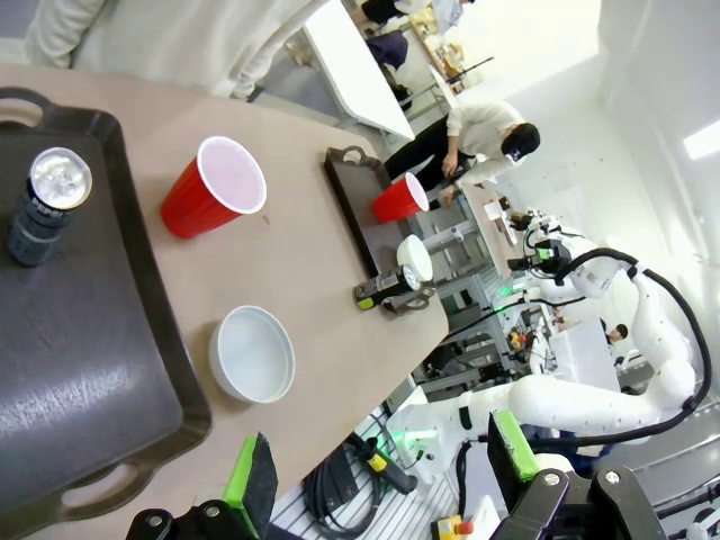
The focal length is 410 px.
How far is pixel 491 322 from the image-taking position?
88.68 inches

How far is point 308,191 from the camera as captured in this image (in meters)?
0.703

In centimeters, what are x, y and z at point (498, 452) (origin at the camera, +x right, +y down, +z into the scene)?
(4.2, 5.2, 11.9)

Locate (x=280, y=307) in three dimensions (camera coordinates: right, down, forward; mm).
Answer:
(-122, 23, 558)

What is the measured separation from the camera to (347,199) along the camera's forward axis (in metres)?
0.771

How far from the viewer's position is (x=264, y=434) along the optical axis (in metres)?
0.459

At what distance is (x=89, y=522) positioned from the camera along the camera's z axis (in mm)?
243

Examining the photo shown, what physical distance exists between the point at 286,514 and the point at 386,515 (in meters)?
0.307

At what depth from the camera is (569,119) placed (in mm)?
3433

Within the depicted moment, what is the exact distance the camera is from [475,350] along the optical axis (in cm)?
244.2

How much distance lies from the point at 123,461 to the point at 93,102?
1.261ft

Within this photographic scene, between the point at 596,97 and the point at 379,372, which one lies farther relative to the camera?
the point at 596,97

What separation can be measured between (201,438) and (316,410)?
8.76 inches

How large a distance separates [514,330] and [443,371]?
531 millimetres

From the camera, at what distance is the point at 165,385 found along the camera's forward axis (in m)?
0.363

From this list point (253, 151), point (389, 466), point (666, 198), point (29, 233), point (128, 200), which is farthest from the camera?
point (666, 198)

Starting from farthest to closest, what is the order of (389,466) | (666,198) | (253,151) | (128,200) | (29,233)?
(666,198), (389,466), (253,151), (128,200), (29,233)

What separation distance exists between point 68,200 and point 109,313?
5.51 inches

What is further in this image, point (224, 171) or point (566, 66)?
point (566, 66)

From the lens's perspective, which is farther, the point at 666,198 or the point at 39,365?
the point at 666,198

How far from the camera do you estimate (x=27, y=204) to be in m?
0.210

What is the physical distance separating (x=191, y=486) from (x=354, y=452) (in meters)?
0.517

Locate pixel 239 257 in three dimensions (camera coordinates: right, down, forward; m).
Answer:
(-0.170, -0.045, 0.514)
